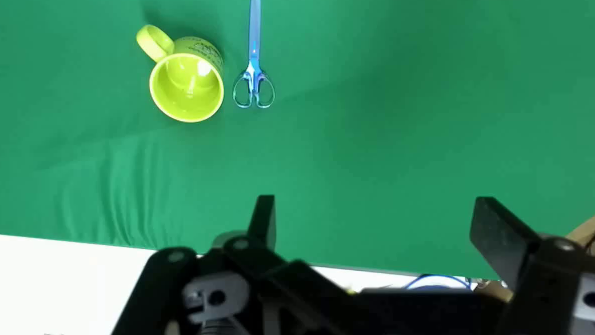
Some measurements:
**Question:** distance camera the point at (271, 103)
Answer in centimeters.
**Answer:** 57.2 cm, roughly.

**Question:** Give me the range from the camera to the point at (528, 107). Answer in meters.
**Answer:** It's 0.648 m away.

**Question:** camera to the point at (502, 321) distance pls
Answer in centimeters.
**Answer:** Roughly 7.5 cm.

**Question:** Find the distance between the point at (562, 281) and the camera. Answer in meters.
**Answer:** Approximately 0.090 m.

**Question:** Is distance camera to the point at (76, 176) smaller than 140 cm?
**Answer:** Yes.

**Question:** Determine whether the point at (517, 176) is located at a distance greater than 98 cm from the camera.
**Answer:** No.

